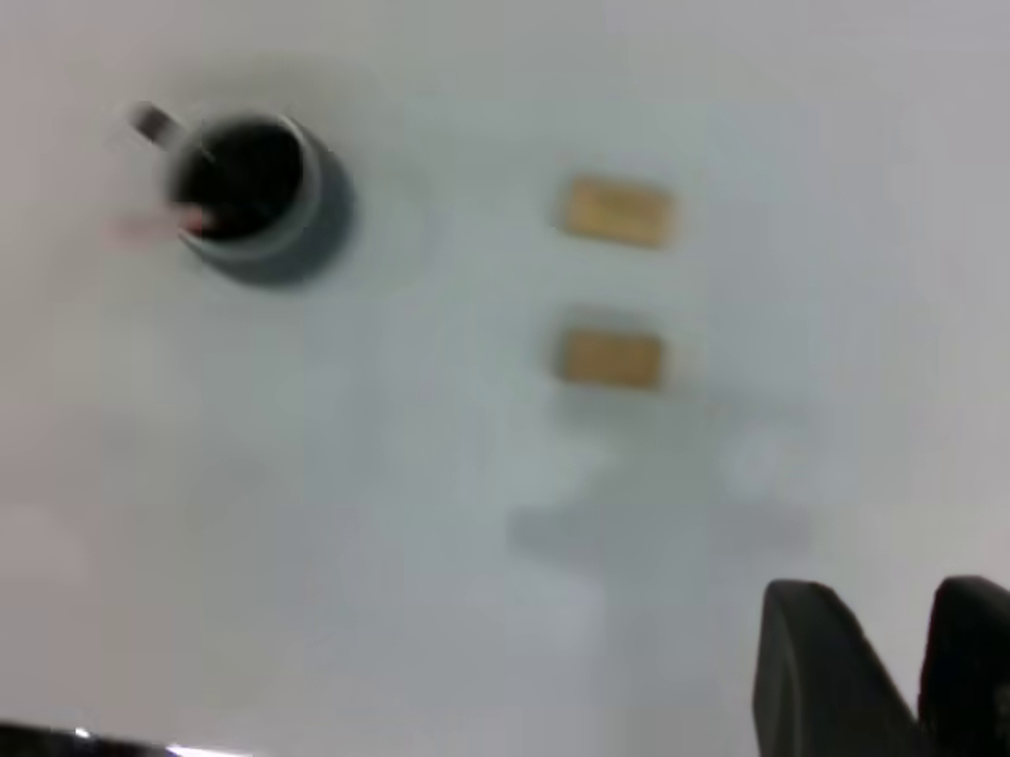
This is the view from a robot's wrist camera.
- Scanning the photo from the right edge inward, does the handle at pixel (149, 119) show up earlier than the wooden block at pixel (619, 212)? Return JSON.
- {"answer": "no"}
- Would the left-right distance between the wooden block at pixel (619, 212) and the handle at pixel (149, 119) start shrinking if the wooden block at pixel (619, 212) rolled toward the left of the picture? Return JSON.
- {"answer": "yes"}
